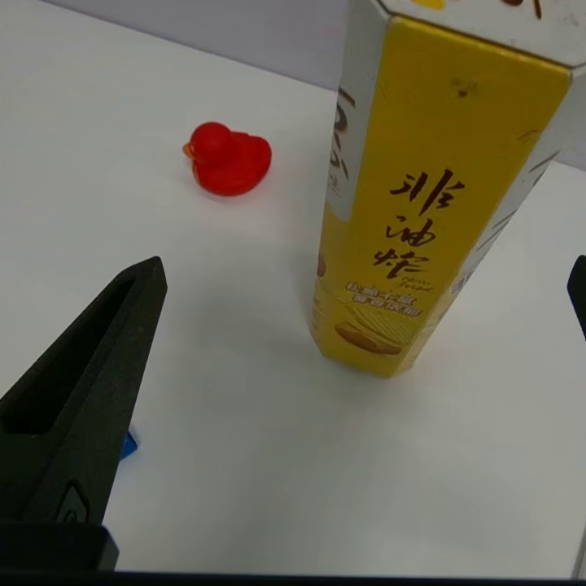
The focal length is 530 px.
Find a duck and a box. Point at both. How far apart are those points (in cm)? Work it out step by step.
Duck: at (230, 163), depth ≈ 32.8 cm
Box: at (430, 163), depth ≈ 13.6 cm
Offset in the image plane ≈ 9.7 cm
Depth offset = 32.8 - 13.6 = 19.2 cm
Total distance = √(offset in the image plane² + depth offset²) = √(9.7² + 19.2²) = 21.5 cm
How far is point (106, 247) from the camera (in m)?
0.32
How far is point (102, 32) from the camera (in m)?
0.41
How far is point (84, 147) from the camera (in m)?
0.36
